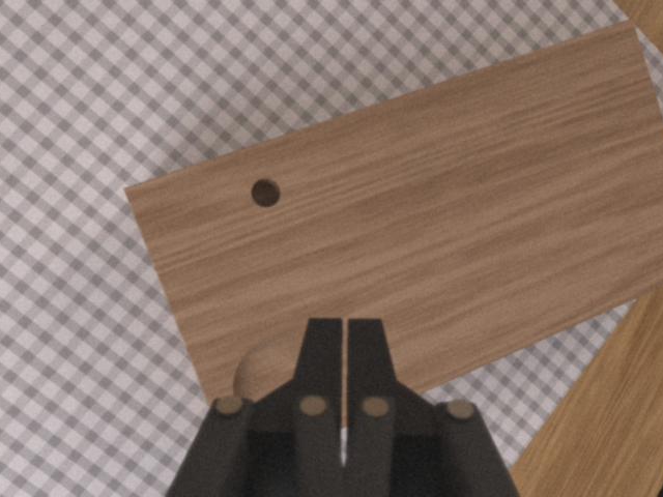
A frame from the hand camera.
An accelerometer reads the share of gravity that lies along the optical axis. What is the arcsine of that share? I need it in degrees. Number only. 80
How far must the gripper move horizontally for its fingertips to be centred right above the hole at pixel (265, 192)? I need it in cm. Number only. 4.6
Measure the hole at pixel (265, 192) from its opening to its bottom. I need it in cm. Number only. 1.0
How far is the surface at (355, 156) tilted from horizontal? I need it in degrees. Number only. 0
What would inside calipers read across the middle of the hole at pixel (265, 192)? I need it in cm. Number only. 0.9
